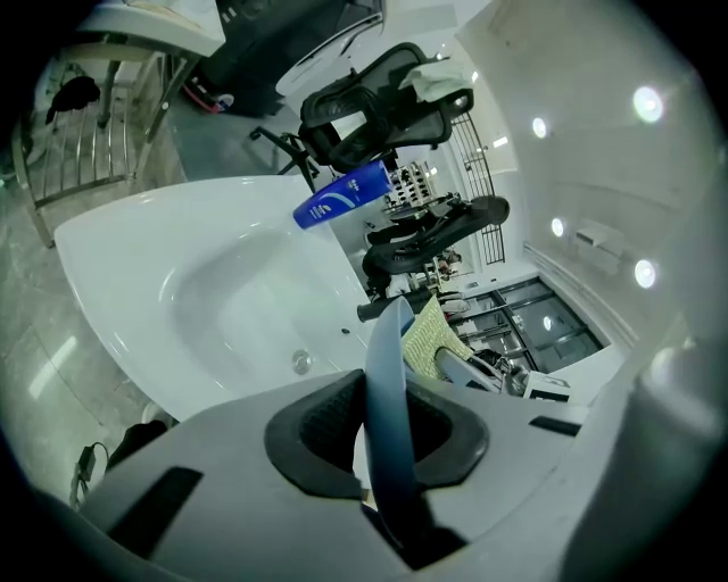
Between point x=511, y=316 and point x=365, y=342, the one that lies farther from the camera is point x=511, y=316.
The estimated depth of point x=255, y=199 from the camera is twenty-one centimetres.
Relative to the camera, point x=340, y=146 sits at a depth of seventy-one centimetres.
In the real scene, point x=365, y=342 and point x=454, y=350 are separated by twenty-four centimetres, point to point.
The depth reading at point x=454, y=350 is twenty-three centimetres.
